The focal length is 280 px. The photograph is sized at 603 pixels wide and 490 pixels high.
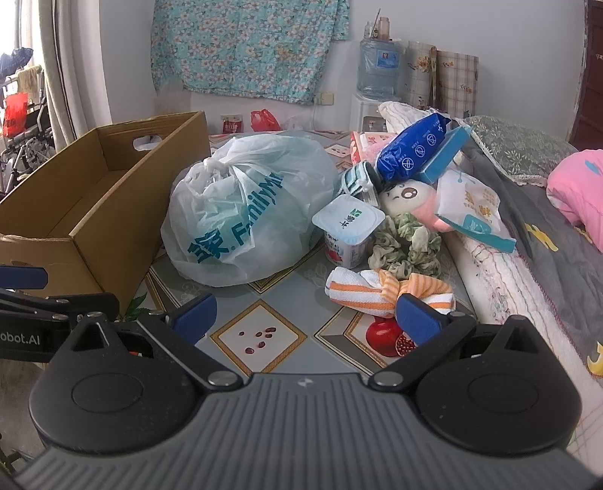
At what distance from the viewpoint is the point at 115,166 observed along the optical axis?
55.3cm

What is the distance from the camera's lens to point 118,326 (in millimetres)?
75

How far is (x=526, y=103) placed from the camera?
152.4cm

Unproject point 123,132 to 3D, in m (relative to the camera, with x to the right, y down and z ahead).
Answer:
(-0.410, -0.223, 0.501)

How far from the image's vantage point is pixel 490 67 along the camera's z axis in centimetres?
143.0

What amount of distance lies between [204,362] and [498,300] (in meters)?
0.309

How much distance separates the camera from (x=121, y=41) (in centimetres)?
126.8

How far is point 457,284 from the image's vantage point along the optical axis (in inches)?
12.28

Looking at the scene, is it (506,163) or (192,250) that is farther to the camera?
(506,163)

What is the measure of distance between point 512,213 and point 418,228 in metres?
0.217

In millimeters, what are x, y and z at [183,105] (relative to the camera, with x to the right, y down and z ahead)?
(-999, -1025, 1950)

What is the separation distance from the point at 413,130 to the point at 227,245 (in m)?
0.296

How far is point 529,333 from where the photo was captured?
67 millimetres

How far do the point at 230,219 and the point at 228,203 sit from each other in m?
0.019

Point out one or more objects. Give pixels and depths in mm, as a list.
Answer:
- blue plastic tissue pack (410, 148): 356 mm
- green ruffled fabric scrunchie (407, 245): 322 mm
- white-and-orange striped knotted towel (376, 292): 270 mm
- round-faced plush doll (407, 197): 340 mm
- foil lid (348, 229): 313 mm

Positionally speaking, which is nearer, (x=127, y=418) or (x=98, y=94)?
(x=127, y=418)

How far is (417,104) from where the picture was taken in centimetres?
157.5

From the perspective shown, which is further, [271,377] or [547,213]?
[547,213]
